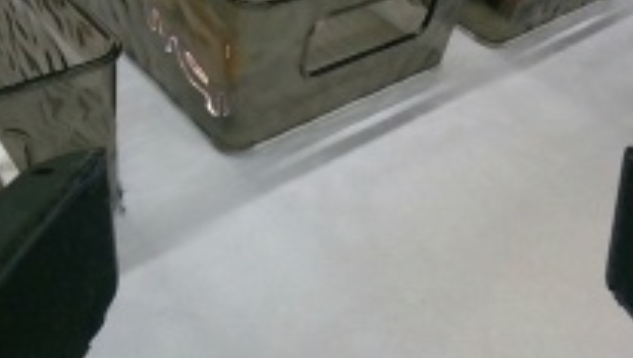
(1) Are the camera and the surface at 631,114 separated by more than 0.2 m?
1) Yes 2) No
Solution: 1
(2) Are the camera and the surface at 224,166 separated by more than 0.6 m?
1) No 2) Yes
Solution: 1
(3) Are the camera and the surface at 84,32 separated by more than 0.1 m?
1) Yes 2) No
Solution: 1
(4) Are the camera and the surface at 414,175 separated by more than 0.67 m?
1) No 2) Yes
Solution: 1
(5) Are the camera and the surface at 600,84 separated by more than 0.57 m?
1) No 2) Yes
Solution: 1
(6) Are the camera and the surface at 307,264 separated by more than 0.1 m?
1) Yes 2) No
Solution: 1
